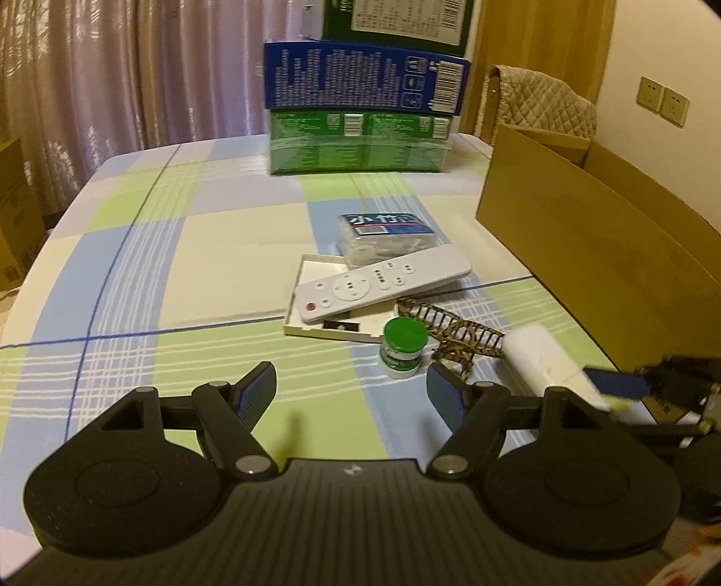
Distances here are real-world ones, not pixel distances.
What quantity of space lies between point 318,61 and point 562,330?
0.399 metres

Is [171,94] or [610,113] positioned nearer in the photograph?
[610,113]

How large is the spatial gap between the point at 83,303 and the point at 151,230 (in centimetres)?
12.2

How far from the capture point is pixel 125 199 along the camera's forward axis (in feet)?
1.231

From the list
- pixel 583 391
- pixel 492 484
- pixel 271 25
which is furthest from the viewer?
pixel 271 25

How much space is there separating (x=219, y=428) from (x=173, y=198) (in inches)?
15.70

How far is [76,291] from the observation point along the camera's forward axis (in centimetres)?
25.0

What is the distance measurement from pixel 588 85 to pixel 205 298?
1.072 m

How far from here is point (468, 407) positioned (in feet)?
0.320

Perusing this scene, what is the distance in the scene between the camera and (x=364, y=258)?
0.287 meters

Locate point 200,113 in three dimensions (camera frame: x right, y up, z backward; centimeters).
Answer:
(-62.1, 70.2, -113.9)

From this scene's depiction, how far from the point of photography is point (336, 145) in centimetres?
42.6

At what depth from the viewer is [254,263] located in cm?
30.2

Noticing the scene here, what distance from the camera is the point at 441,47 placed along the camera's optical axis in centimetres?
35.6

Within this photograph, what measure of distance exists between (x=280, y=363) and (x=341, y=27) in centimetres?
37.9

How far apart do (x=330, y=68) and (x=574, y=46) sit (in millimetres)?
743

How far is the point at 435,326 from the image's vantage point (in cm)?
26.0

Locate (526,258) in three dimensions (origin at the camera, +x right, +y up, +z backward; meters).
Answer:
(0.189, 0.030, -0.332)

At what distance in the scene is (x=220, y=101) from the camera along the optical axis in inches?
44.74

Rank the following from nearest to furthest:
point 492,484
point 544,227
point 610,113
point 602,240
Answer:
point 492,484, point 602,240, point 544,227, point 610,113

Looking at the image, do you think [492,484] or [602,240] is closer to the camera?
[492,484]

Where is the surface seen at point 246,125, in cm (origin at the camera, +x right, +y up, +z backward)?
(-44.6, 67.2, -124.3)

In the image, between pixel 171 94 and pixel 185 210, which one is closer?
pixel 185 210
